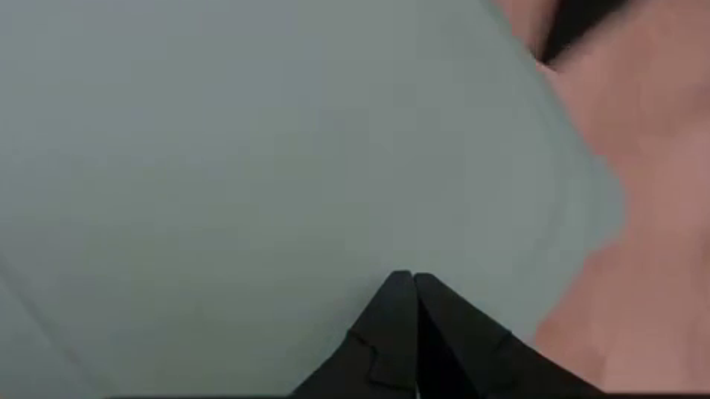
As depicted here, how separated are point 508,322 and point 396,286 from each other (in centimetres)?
12.9

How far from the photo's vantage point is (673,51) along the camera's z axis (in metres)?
0.324

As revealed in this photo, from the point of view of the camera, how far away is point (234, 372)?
0.523 feet

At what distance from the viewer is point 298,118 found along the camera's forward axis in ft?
0.639

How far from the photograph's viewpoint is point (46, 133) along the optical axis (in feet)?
0.527

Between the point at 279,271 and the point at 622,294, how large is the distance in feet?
0.570

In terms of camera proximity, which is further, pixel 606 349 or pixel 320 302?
pixel 606 349

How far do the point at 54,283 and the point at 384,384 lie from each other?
131 mm

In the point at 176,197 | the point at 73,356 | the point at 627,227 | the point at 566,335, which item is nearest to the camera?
the point at 73,356

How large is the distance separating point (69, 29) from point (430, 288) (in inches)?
6.25

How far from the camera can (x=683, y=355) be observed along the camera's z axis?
0.773ft

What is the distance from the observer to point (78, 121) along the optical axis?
165 millimetres

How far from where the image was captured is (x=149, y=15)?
7.25 inches

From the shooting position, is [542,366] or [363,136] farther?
[363,136]

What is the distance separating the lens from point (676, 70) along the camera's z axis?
31.8 cm

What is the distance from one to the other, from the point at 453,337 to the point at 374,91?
6.21 inches

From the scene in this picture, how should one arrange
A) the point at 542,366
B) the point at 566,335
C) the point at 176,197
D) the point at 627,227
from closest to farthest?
the point at 542,366 < the point at 176,197 < the point at 566,335 < the point at 627,227

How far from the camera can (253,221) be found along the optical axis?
17.6 cm

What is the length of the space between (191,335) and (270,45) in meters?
0.117

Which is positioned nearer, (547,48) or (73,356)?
(73,356)

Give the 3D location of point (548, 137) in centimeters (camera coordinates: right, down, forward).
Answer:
(10.1, -3.2, 24.8)

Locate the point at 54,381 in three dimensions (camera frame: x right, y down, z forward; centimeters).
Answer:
(-8.9, 5.4, 14.3)

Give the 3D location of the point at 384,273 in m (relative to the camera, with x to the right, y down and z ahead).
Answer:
(0.012, 0.029, 0.190)
